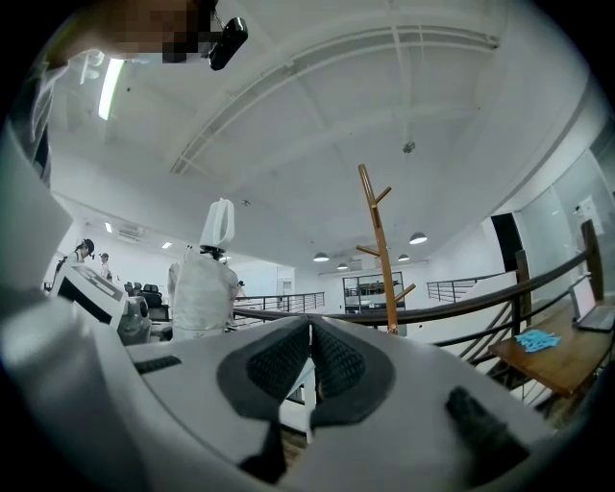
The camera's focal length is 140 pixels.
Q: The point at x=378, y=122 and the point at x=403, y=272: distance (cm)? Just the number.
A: 717.7
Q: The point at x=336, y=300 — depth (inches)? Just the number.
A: 300.4
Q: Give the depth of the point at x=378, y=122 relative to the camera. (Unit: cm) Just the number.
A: 190.7
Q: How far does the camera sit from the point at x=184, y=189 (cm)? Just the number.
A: 275.7
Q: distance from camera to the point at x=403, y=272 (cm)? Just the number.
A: 686.6
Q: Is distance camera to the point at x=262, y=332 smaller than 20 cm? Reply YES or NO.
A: YES
